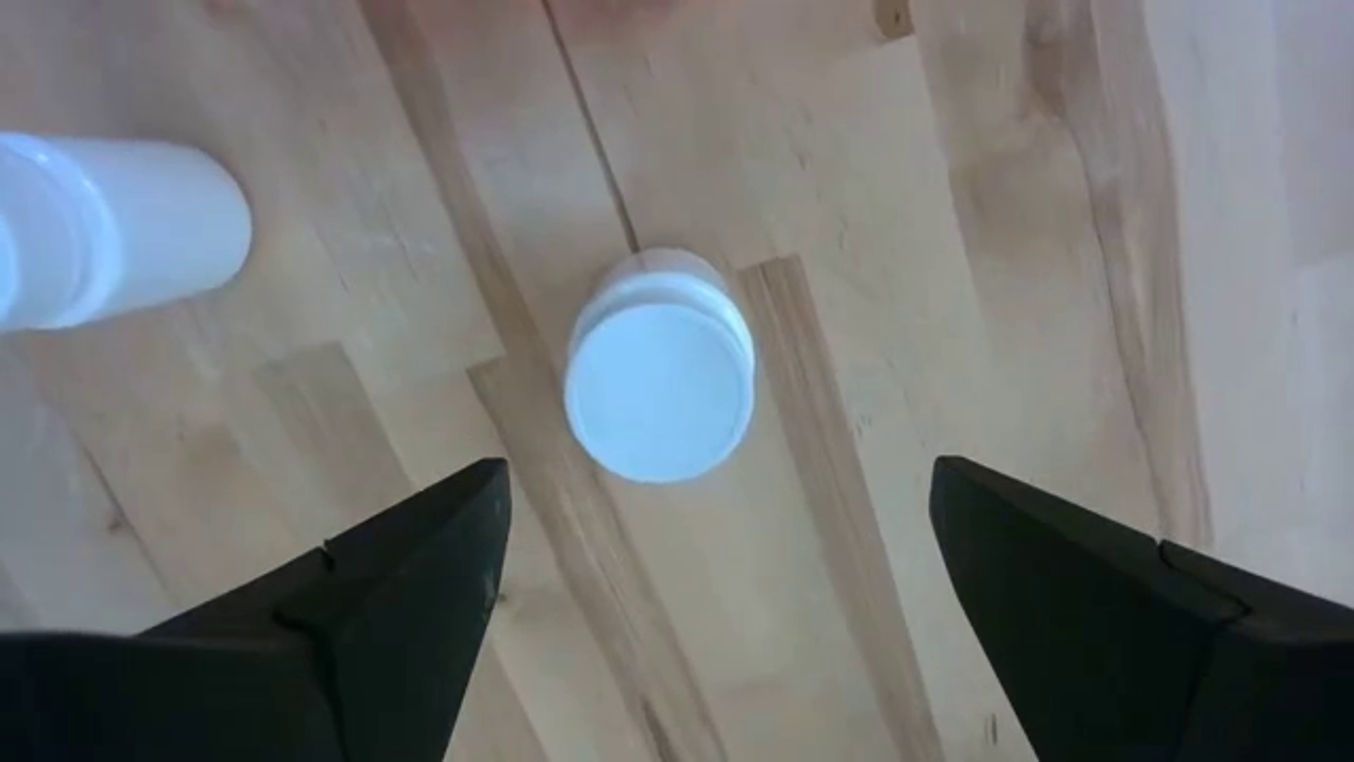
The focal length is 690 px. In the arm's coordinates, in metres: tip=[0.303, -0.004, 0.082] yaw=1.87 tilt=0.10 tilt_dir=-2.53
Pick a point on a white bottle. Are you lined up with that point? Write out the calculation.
White bottle: pixel (123, 210)
Going straight down, the gripper lands at: (733, 443)
Error right in the picture ≈ -0.128 m
Error up in the picture ≈ 0.043 m
Picture right, in the arm's axes = (cos(yaw), sin(yaw)) = (cos(1.87), sin(1.87)) = (-0.295, 0.956)
Picture up, in the arm's axes = (-sin(yaw), cos(yaw)) = (-0.956, -0.295)
Move = error right × picture right + error up × picture up = -0.128 × (-0.295, 0.956) + 0.043 × (-0.956, -0.295) = (-0.003, -0.135) m
Target = tip + move = (0.303, -0.004) + (-0.003, -0.135) = (0.300, -0.139) m
Distance to move = √((-0.003)² + (-0.135)²) = 0.135 m
Lined up (within 0.02 m)? 0.135 ≥ 0.02, so no
